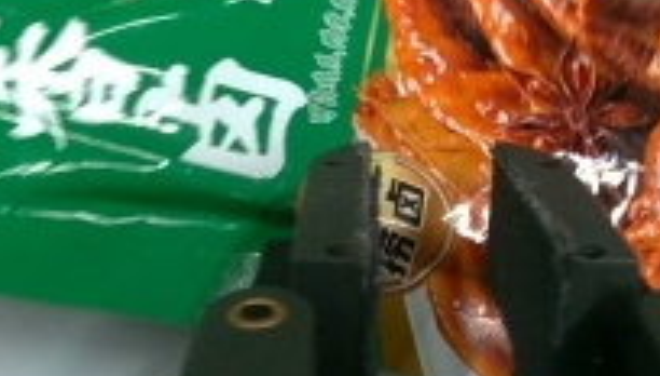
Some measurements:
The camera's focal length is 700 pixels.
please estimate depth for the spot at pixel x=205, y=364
6.4 cm.

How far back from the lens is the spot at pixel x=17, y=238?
12.6 cm.

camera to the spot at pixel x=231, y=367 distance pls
6.4 cm.

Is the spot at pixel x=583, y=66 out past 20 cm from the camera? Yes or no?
No.

